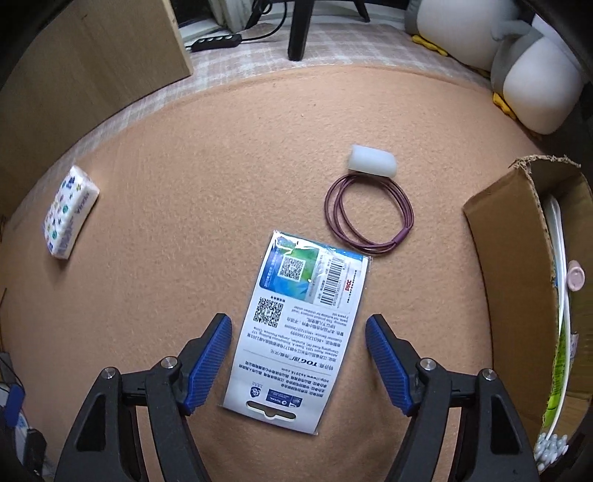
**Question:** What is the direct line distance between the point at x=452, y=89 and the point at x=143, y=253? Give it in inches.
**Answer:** approx 13.0 in

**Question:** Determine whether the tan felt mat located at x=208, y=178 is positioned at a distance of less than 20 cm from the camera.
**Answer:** yes

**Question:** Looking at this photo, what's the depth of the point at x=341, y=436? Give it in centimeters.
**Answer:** About 10.6 cm.

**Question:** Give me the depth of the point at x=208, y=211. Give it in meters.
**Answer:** I'd estimate 0.134 m.

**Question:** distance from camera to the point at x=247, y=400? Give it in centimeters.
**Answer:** Somewhere near 10.8 cm.

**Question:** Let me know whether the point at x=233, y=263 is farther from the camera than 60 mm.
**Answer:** yes

